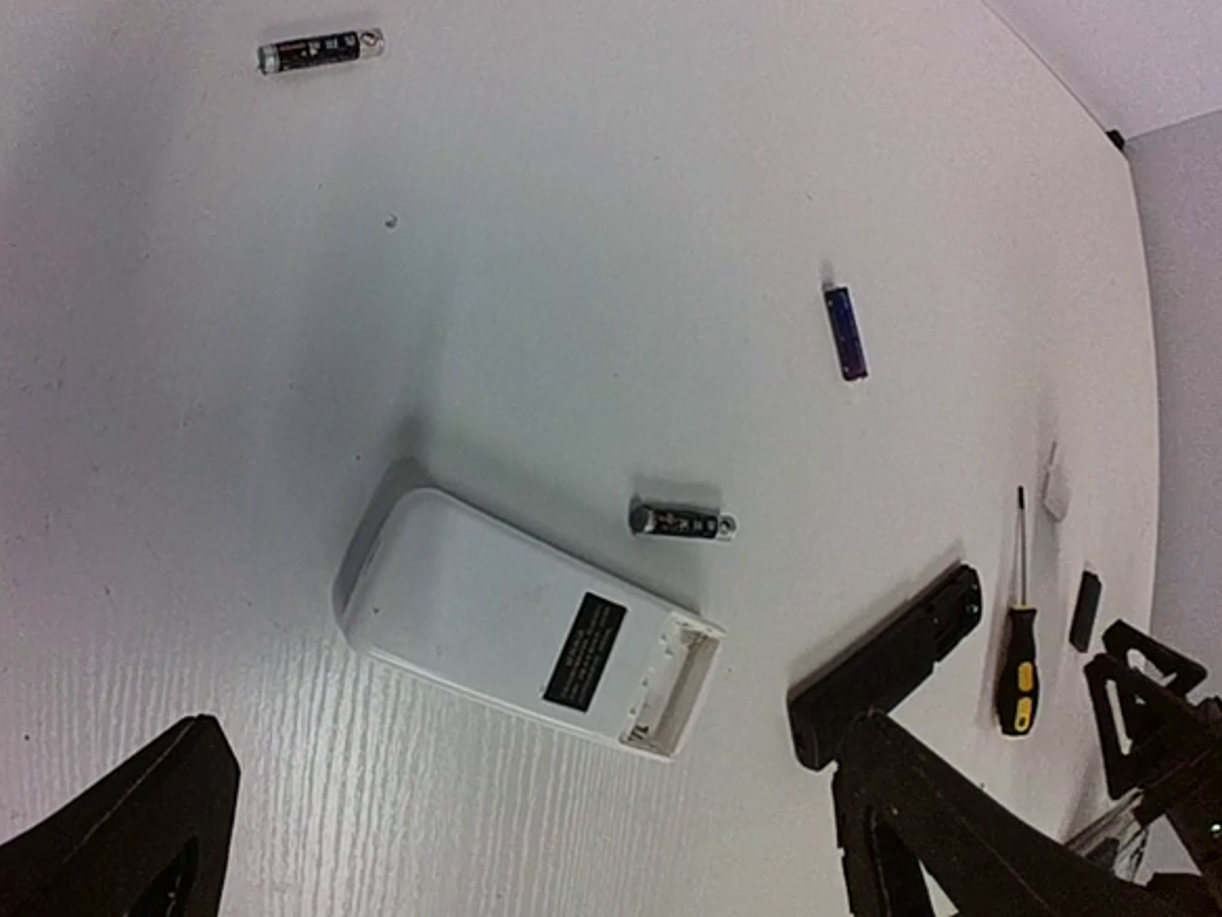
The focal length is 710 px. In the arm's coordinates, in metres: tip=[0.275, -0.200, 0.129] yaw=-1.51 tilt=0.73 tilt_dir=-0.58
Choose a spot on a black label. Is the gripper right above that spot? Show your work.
Black label: pixel (586, 650)
Going straight down, the gripper lands at: (347, 629)
Offset right in the image ≈ 0.074 m
Offset up in the image ≈ -0.012 m
Image right, in the arm's axes = (cos(yaw), sin(yaw)) = (cos(-1.51), sin(-1.51)) = (0.061, -0.998)
Image up, in the arm's axes = (-sin(yaw), cos(yaw)) = (0.998, 0.061)
Move = offset right × image right + offset up × image up = 0.074 × (0.061, -0.998) + (-0.012) × (0.998, 0.061) = (-0.007, -0.075) m
Target = tip + move = (0.275, -0.200) + (-0.007, -0.075) = (0.268, -0.275) m
Distance to move = √((-0.007)² + (-0.075)²) = 0.075 m
Lined up (within 0.02 m)? 0.075 ≥ 0.02, so no
